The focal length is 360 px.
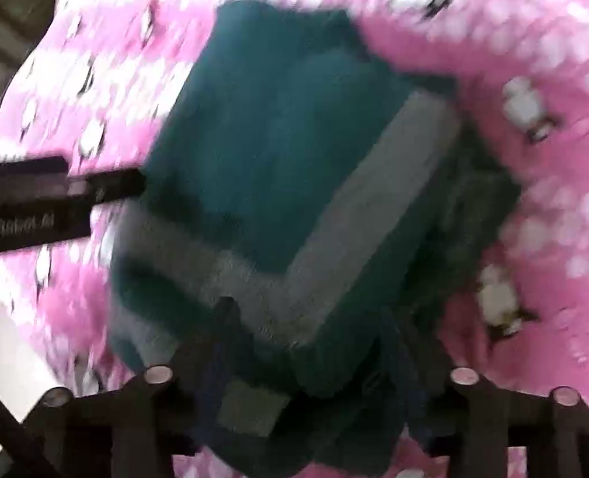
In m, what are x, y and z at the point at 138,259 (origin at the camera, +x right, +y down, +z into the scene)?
(-0.089, 0.013, 0.191)

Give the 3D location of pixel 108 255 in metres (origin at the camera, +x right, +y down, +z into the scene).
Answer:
(-0.152, 0.015, 0.265)

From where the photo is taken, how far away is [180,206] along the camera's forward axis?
19.2 centimetres

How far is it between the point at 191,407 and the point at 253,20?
0.719 ft

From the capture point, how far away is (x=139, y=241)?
7.64 inches

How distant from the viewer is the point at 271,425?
0.149 meters

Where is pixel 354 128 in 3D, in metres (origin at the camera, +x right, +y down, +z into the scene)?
(0.031, -0.056, 0.175)

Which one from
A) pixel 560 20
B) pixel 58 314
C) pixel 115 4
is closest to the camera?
pixel 560 20

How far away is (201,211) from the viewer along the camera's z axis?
0.615 feet

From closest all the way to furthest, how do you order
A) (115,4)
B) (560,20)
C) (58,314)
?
(560,20) → (58,314) → (115,4)

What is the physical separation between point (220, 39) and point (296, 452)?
0.794 feet

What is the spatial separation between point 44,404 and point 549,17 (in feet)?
1.040

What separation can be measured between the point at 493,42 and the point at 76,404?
0.277 m

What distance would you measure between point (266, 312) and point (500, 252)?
0.141m

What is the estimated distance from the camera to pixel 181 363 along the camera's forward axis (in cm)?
8.7

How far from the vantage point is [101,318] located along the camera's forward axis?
0.266 meters

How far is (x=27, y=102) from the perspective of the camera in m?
0.369

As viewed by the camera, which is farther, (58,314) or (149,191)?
(58,314)

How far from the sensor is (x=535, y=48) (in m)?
0.172

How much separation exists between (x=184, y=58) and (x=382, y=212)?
237 mm

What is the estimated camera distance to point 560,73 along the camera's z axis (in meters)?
0.171

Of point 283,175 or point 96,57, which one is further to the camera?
point 96,57

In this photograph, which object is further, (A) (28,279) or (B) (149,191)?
(A) (28,279)
